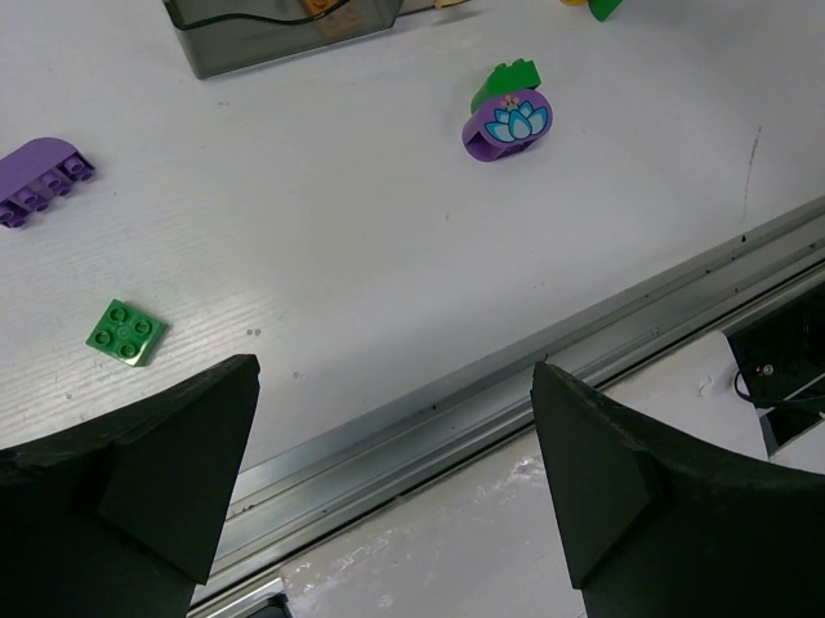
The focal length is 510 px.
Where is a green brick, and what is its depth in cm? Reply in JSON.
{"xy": [126, 334], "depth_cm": 30.6}
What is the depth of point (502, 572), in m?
0.37
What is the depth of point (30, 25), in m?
0.32
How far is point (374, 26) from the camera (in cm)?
37.2
